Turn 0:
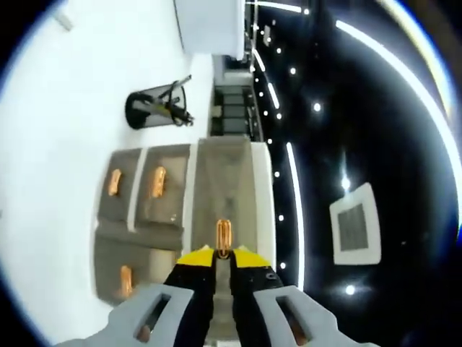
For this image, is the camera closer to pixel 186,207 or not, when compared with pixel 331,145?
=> Yes
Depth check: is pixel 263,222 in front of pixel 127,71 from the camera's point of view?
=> Yes
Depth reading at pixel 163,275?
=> 4.9 in
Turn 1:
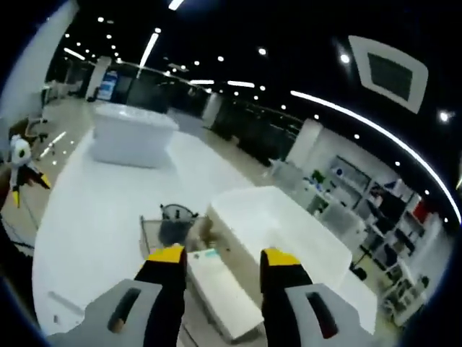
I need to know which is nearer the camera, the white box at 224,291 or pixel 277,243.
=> The white box at 224,291
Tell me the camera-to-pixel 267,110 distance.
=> 203.7 in
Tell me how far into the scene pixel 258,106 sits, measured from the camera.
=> 209.6 in
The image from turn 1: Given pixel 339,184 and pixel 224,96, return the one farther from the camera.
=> Pixel 224,96
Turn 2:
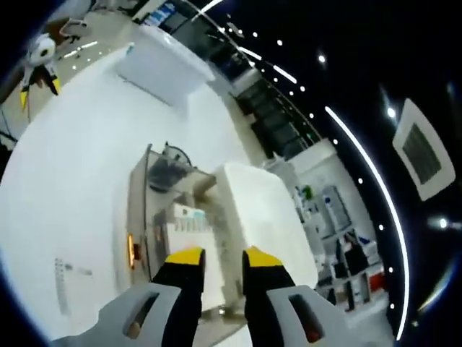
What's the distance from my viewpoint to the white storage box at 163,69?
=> 18.0 in
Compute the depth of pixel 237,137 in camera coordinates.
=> 50.0 in
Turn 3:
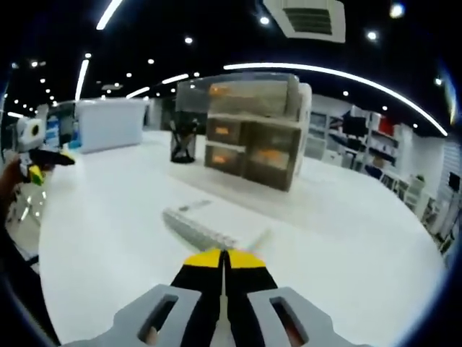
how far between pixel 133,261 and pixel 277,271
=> 5.6 in
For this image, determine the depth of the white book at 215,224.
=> 6.6 in
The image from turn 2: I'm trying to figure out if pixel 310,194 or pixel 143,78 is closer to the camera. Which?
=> Pixel 143,78
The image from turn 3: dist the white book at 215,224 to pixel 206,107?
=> 7.3 in
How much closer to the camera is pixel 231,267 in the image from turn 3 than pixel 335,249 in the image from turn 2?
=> 126.4 in
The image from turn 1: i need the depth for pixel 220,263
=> 7.9 in
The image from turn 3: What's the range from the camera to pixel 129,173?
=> 12.9 in
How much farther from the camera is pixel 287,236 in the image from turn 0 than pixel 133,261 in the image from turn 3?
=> 159.1 in
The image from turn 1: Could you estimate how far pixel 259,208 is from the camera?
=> 9.8 in
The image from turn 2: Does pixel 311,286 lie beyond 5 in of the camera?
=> Yes
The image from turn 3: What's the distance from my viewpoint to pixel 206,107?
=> 9.3 in
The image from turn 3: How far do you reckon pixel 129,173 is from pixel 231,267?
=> 13.9 in
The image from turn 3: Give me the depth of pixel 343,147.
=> 142.3 in
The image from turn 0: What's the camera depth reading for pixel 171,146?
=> 7.4 in
